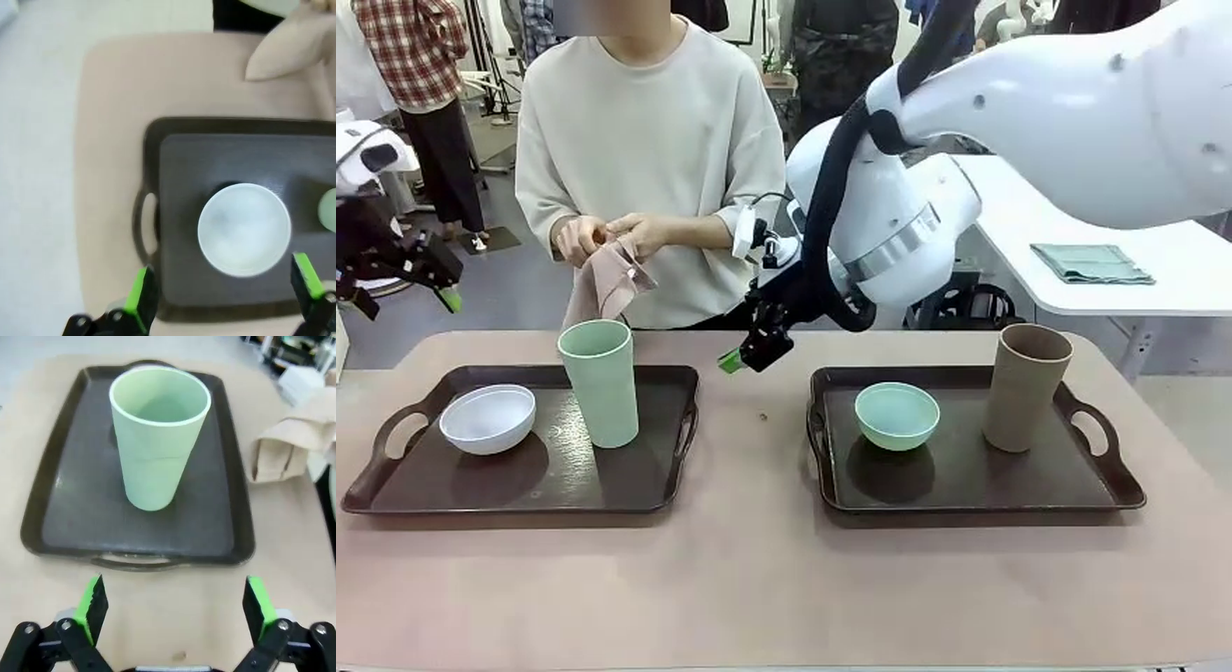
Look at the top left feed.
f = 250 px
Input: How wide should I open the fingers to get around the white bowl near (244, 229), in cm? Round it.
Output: 13 centimetres
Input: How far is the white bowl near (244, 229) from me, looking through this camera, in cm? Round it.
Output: 35 centimetres
